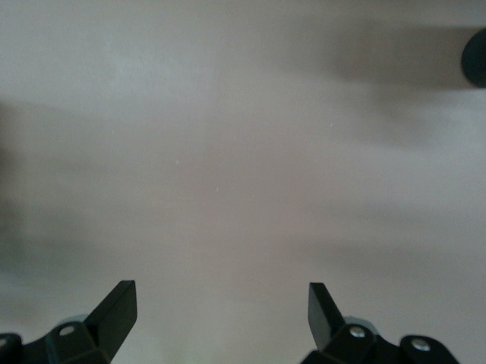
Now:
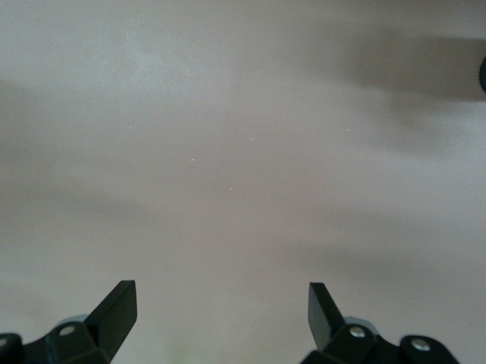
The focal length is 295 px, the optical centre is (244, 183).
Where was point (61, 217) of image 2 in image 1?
[49, 225]
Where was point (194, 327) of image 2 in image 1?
[188, 331]
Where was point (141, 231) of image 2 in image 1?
[130, 236]
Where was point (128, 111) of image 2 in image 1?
[110, 116]
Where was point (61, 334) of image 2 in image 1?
on the gripper
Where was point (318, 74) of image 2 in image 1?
[299, 70]
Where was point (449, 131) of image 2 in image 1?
[435, 121]
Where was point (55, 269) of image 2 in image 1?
[46, 278]
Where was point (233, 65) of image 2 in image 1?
[212, 65]
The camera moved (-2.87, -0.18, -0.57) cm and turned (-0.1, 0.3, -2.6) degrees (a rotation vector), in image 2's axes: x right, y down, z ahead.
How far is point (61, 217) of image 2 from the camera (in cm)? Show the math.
In image 1: (49, 225)
Lens distortion: small
Without the rotation = (49, 225) rotated by (0.1, -0.3, 2.6) degrees = (45, 216)
Shift in x = 45 - 61 = -16 px
Pixels from centre = 45 - 244 = -199 px
Depth = (focal length * move right - pixels from centre * move ahead) / shift = (295 * (-2.87) - (-199) * (-0.57)) / (-16) = (-846.65 - 113.43) / (-16) = -960.08 / (-16) = 60.0 cm
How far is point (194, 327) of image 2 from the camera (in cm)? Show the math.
In image 1: (188, 331)
Lens distortion: small
Without the rotation = (188, 331) rotated by (0.1, -0.3, 2.6) degrees = (180, 328)
Shift in x = 180 - 194 = -14 px
Pixels from centre = 180 - 244 = -64 px
Depth = (focal length * move right - pixels from centre * move ahead) / shift = (295 * (-2.87) - (-64) * (-0.57)) / (-14) = (-846.65 - 36.48) / (-14) = -883.13 / (-14) = 63.1 cm
